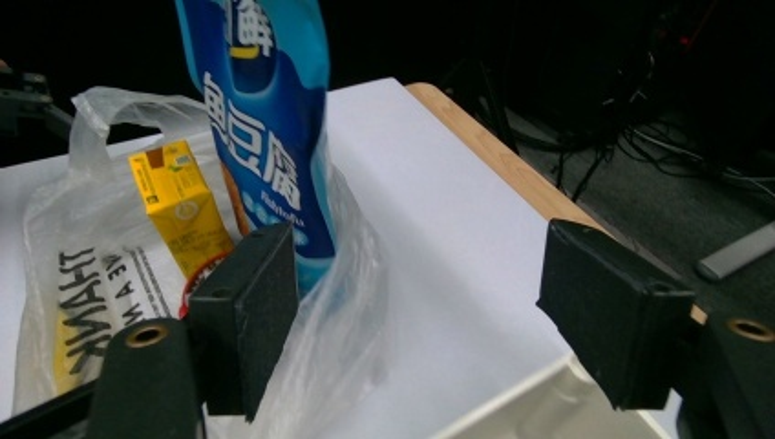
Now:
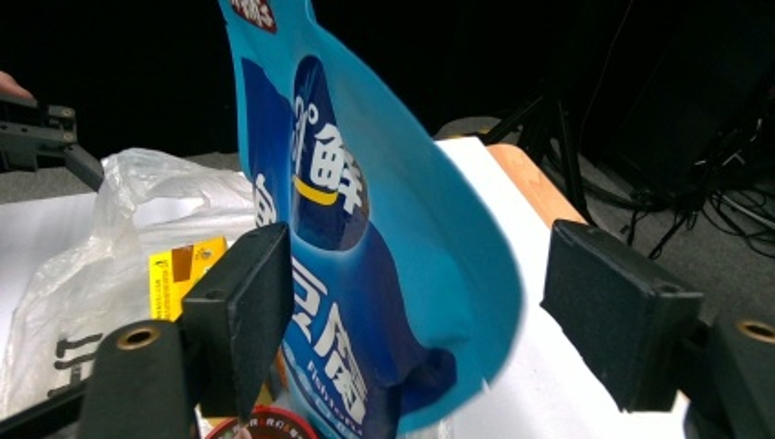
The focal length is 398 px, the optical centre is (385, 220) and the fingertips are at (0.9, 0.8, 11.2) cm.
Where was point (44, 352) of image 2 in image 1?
[49, 257]
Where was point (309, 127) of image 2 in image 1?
[234, 4]
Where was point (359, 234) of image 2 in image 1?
[274, 65]
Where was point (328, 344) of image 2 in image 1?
[271, 168]
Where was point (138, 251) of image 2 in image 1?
[113, 179]
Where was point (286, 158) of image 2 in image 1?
[225, 48]
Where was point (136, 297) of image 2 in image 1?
[116, 219]
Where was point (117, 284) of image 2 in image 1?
[100, 208]
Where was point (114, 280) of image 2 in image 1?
[96, 205]
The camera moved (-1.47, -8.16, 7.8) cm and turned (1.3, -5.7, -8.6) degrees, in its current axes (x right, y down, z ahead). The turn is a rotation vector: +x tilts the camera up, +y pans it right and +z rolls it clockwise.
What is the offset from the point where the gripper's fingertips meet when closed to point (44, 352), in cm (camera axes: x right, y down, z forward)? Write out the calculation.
Same point in image 1: (49, 257)
Lens distortion: small
Without the rotation = (49, 257) rotated by (-1.3, 5.7, 8.6) degrees = (109, 219)
Disparity in y = 219 − 352 = -133 px
Pixels from centre = 219 − 220 = -1 px
Depth = (focal length × move down − pixels from centre × move ahead) / disparity = (398 × (-8.16) − (-1) × 7.8) / (-133) = (-3247.68 − (-7.8)) / (-133) = -3239.88 / (-133) = 24.4 cm
Right of the camera ≈ -21.1 cm
Down from the camera ≈ 8.1 cm
Offset = (right, down, depth) − fingertips = (-21.1, 8.1, 24.4) − (0.9, 0.8, 11.2) = (-22.0, 7.3, 13.2) cm
Between the fingers? no
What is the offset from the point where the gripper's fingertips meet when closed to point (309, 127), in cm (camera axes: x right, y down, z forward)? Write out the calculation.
Same point in image 1: (234, 4)
Lens distortion: small
Without the rotation = (234, 4) rotated by (-1.3, 5.7, 8.6) degrees = (311, 5)
Disparity in y = 5 − 127 = -122 px
Pixels from centre = 5 − 220 = -215 px
Depth = (focal length × move down − pixels from centre × move ahead) / disparity = (398 × (-8.16) − (-215) × 7.8) / (-122) = (-3247.68 − (-1677)) / (-122) = -1570.68 / (-122) = 12.9 cm
Right of the camera = (x − centre x) × depth / focal length = (309 − 385) × 12.9 / 398 = -2.5 cm
Down from the camera = (y − centre y) × depth / focal length = (127 − 220) × 12.9 / 398 = -3.0 cm
Offset = (right, down, depth) − fingertips = (-2.5, -3.0, 12.9) − (0.9, 0.8, 11.2) = (-3.4, -3.8, 1.7) cm
Between the fingers? no
